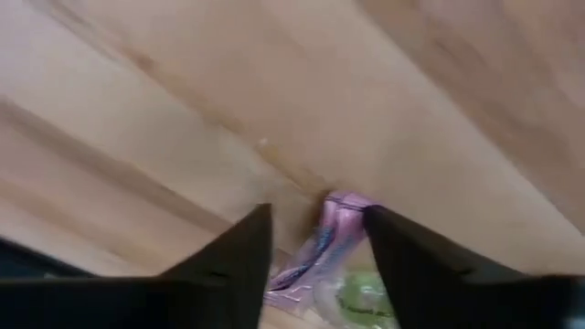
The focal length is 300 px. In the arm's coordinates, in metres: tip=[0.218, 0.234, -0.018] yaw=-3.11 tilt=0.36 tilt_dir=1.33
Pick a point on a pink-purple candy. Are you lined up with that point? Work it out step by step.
Pink-purple candy: at (330, 238)
Spot straight below the gripper: (326, 216)
Offset right in the picture ≈ 0.001 m
Offset up in the picture ≈ -0.002 m
Picture right, in the arm's axes = (cos(yaw), sin(yaw)) = (cos(-3.11), sin(-3.11)) = (-1.000, -0.032)
Picture up, in the arm's axes = (-sin(yaw), cos(yaw)) = (0.032, -1.000)
Move = offset right × picture right + offset up × picture up = 0.001 × (-1.000, -0.032) + (-0.002) × (0.032, -1.000) = (-0.001, 0.002) m
Target = tip + move = (0.218, 0.234) + (-0.001, 0.002) = (0.217, 0.236) m
Distance to move = √((-0.001)² + 0.002²) = 0.002 m
Lined up (within 0.02 m)? 0.002 < 0.02, so yes
